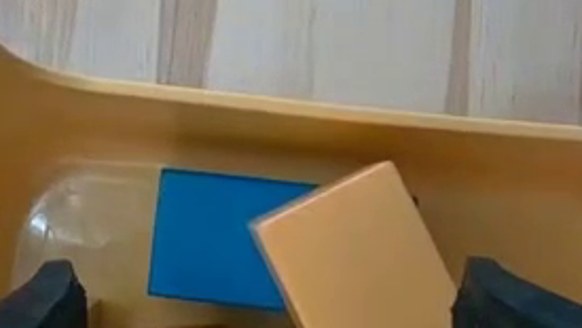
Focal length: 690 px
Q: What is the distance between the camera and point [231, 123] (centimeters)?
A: 15.7 centimeters
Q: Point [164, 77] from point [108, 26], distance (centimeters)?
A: 2.1 centimeters
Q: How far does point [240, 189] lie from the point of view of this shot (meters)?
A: 0.164 meters
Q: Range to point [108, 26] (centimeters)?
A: 19.2 centimeters
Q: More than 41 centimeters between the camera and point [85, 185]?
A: no
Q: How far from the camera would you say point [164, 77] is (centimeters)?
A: 19.4 centimeters
